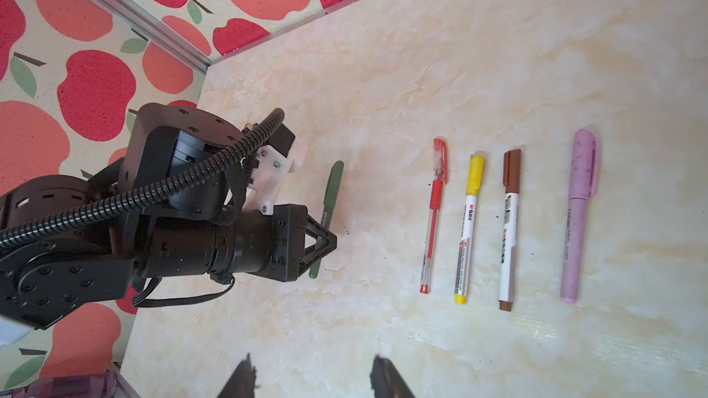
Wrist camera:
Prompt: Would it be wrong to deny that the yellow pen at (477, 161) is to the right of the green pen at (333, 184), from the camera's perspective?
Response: yes

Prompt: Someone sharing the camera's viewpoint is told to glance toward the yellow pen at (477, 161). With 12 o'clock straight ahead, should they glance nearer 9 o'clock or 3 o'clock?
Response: 3 o'clock

